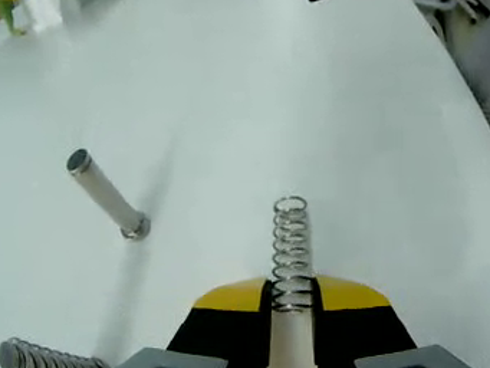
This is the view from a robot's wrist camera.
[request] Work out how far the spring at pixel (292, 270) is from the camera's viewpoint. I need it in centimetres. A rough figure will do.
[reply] About 12 cm
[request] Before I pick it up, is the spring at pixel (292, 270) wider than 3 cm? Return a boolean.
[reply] False
